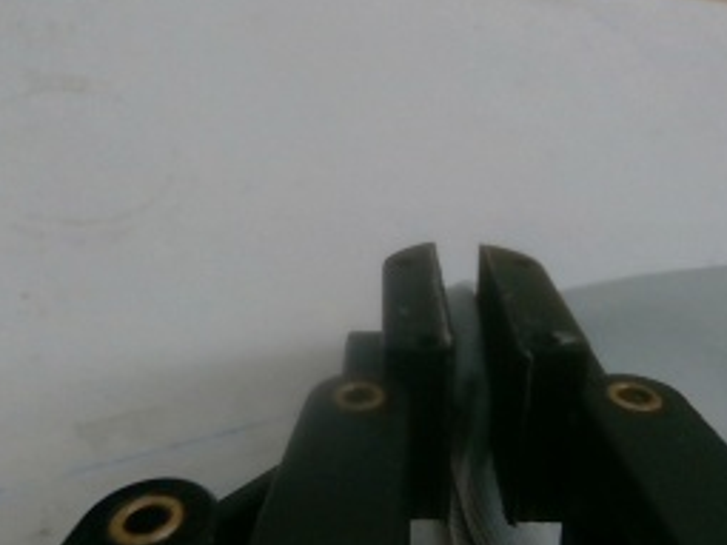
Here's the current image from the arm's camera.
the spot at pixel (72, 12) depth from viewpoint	20.1 cm
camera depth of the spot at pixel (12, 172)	15.8 cm
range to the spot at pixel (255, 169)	18.3 cm
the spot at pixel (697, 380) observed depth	18.3 cm
